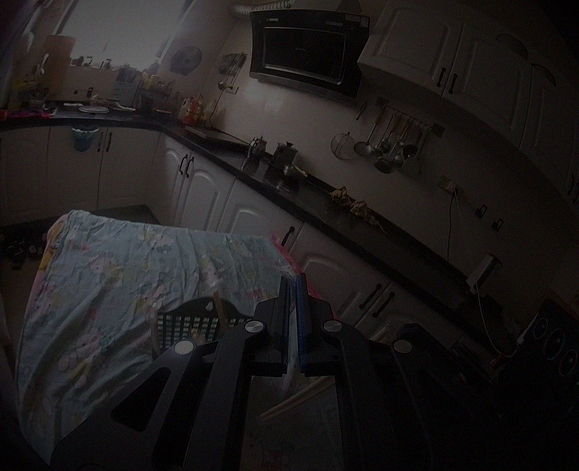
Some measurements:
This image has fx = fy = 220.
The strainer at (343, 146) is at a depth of 1.23 m.
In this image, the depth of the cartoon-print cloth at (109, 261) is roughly 0.40 m.
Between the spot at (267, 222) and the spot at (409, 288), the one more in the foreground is the spot at (409, 288).
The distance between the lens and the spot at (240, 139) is 1.61 m.
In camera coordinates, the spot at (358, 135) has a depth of 1.20 m.
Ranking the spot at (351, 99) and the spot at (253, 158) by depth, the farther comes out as the spot at (253, 158).
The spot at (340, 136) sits 1.23 m from the camera.
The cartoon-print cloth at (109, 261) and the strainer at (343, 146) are 1.25 m apart.
